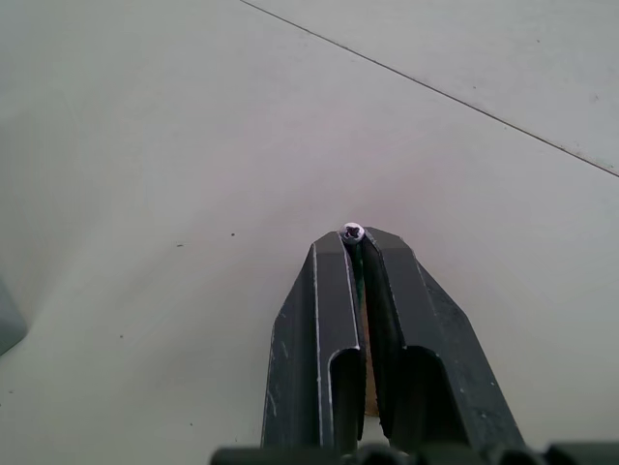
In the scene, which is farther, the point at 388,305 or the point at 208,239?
the point at 208,239

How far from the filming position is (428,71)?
15.8 centimetres

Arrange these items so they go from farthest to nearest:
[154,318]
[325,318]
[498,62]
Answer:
[498,62]
[154,318]
[325,318]

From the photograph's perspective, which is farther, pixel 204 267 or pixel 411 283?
pixel 204 267

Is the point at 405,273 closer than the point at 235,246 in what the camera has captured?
Yes

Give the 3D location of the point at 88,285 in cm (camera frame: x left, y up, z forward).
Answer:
(7.1, -1.9, 12.1)

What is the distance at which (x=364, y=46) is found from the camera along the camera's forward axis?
172 mm

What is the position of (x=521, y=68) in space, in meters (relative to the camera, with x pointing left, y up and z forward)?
(-0.088, 0.065, 0.154)

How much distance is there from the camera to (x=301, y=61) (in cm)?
17.1

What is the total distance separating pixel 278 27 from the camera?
7.33 inches

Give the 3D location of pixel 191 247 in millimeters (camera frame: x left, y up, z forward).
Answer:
(38, -7, 123)

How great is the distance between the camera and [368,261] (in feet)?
0.26

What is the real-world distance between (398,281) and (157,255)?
0.280 ft

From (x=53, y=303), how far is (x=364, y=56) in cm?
15.4

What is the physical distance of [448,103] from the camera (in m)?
0.15

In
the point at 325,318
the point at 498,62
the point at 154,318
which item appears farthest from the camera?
the point at 498,62

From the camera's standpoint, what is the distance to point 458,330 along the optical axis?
0.207ft

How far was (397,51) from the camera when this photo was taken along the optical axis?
167 mm

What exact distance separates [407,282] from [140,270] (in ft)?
0.29

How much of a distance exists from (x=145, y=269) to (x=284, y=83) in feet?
0.32

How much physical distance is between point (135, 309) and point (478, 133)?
0.13 metres

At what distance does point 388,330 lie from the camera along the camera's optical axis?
6.4cm

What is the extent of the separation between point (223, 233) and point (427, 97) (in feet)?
0.31
